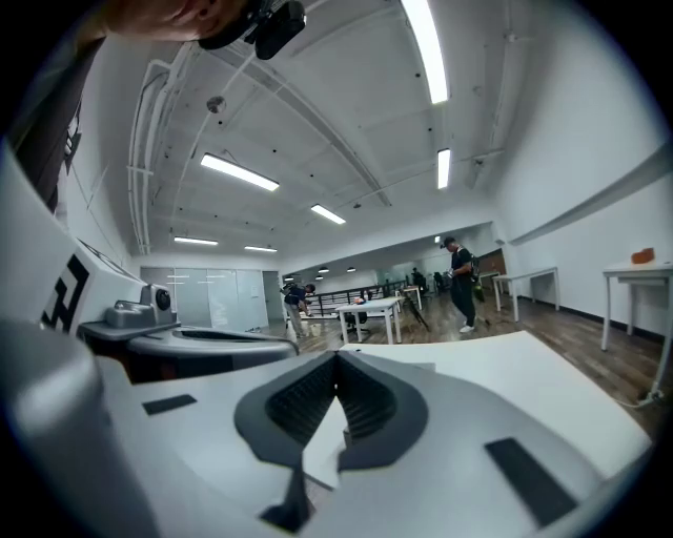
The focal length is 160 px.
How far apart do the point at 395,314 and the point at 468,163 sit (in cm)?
364.1

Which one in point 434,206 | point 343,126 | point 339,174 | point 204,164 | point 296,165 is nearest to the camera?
point 204,164

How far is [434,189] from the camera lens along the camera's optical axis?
12.085 feet

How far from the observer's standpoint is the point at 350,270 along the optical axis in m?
5.675

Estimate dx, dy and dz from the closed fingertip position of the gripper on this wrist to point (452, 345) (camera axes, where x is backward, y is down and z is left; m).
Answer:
(-0.382, 0.219, -0.437)

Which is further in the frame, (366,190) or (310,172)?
(366,190)

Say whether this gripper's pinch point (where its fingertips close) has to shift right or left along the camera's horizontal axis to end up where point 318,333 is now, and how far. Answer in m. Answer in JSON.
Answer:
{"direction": "left", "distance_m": 0.443}

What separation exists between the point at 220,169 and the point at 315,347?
3311 millimetres

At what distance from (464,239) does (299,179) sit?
5084 mm

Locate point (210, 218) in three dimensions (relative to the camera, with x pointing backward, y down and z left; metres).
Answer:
(-3.644, -1.533, 3.555)

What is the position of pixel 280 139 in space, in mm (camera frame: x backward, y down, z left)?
(-2058, -2172, 932)

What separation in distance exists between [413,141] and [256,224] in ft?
15.397

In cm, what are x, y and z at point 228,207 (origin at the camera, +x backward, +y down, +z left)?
(-346.5, -167.8, 280.3)

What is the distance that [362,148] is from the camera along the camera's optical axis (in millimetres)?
2408

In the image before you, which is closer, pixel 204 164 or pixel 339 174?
pixel 204 164

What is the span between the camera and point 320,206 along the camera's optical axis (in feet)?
10.106

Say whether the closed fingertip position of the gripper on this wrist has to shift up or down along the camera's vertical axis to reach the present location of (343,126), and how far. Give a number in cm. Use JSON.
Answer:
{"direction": "up", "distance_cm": 229.5}

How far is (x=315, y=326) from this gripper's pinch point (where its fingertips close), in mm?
3774

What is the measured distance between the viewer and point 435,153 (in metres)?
2.465

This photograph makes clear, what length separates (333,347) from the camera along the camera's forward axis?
9.121 ft

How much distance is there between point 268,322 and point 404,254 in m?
5.520

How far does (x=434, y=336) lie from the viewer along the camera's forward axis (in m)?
2.243

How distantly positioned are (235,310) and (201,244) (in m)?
2.432

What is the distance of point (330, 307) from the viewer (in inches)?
221.79

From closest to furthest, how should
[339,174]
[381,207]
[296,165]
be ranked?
1. [296,165]
2. [339,174]
3. [381,207]

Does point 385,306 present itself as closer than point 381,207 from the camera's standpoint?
Yes

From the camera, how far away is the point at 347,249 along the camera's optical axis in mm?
5195
